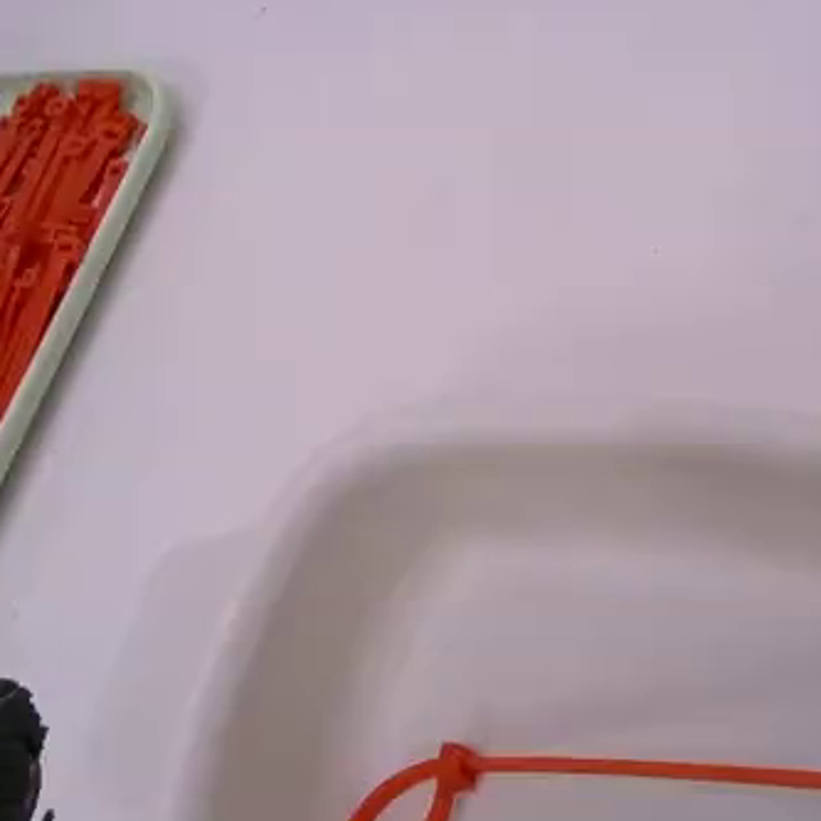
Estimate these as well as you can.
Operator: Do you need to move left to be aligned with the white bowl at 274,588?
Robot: yes
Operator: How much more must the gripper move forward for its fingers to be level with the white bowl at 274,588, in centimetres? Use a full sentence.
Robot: For the fingertips to be even with the white bowl at 274,588, the arm must advance 10.0 cm.
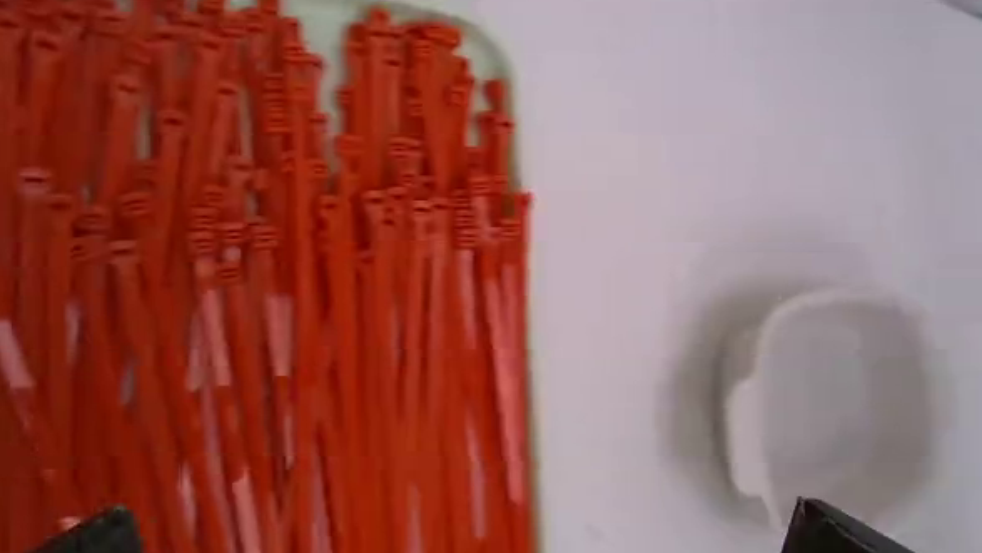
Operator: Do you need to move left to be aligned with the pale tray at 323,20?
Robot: yes
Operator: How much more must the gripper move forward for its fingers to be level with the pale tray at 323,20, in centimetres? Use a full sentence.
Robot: For the fingertips to be even with the pale tray at 323,20, the arm must advance 22.0 cm.
